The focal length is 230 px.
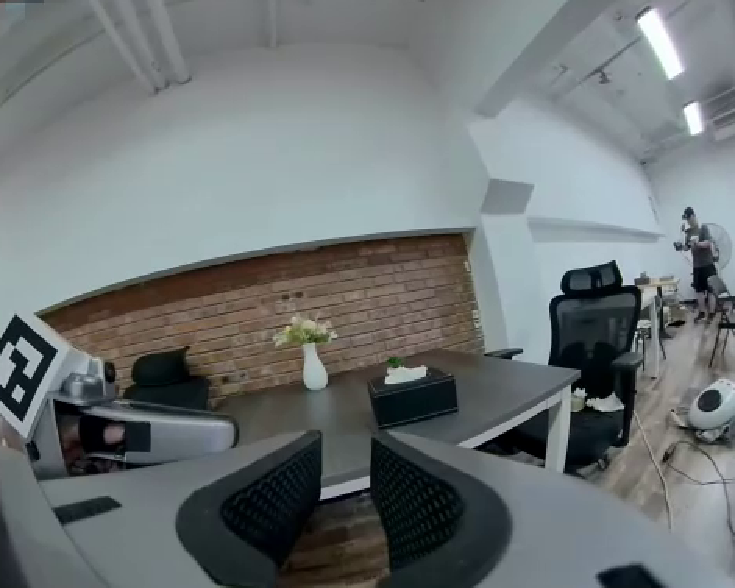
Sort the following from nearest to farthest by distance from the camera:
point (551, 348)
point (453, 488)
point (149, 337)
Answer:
point (453, 488) → point (149, 337) → point (551, 348)

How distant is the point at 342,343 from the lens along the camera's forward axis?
1.195 metres

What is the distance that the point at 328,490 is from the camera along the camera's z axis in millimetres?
344

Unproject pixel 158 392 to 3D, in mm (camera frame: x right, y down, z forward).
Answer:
(-907, 412, 742)

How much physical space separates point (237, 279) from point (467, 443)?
1.165 m

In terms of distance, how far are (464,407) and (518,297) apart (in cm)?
106.1

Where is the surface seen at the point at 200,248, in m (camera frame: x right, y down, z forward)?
(-0.765, -0.226, 0.936)

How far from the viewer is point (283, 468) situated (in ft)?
0.218

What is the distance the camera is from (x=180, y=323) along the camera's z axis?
3.198 ft

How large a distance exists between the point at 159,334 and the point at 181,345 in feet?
0.459

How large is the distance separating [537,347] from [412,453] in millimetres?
1650

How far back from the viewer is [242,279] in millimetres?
1098

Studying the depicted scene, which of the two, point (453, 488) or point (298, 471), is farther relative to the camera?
point (298, 471)

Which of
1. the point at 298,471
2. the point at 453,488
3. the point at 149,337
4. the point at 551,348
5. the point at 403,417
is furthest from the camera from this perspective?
the point at 551,348

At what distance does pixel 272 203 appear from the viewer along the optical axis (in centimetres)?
105.8

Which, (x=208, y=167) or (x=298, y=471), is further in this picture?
(x=208, y=167)

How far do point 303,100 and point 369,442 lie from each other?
1.702 metres

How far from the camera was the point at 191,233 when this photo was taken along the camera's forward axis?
930 millimetres

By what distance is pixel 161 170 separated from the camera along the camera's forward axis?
91.1 cm

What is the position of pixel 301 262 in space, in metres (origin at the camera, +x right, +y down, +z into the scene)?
(-0.339, -0.166, 1.196)

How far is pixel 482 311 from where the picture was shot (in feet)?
4.656

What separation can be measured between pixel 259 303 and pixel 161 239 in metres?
0.587

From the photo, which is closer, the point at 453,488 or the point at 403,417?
the point at 453,488
